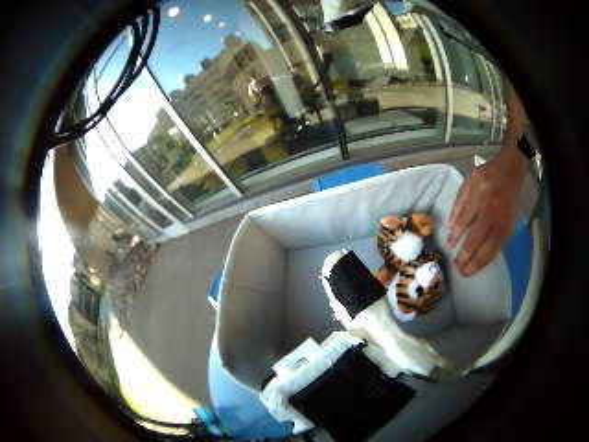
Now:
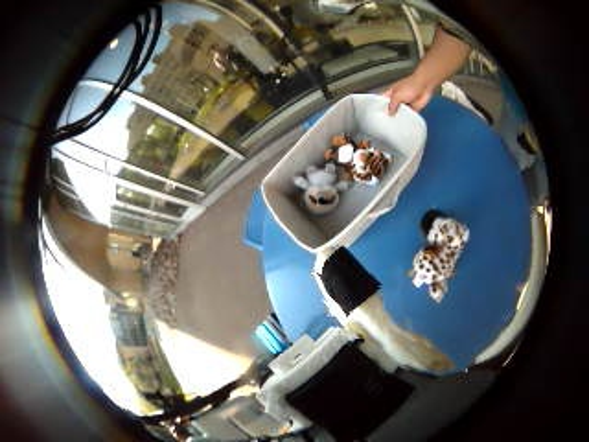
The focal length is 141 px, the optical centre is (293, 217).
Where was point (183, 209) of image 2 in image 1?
[168, 222]
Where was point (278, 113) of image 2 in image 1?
[290, 160]
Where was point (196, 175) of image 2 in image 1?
[191, 195]
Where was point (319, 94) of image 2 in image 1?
[335, 152]
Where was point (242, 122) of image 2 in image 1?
[254, 158]
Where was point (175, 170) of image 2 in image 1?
[172, 182]
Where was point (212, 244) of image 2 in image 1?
[183, 271]
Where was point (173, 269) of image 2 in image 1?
[140, 276]
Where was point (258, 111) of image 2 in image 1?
[272, 152]
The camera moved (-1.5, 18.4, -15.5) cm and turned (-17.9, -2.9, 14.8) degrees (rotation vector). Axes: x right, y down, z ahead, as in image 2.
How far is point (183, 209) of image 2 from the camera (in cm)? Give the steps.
Same point in image 1: (168, 222)
Lens distortion: too large to triangulate
Estimated depth ≈ 254.2 cm
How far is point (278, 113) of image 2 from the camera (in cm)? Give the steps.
Same point in image 1: (290, 160)
Lens distortion: too large to triangulate
Estimated depth ≈ 137.2 cm
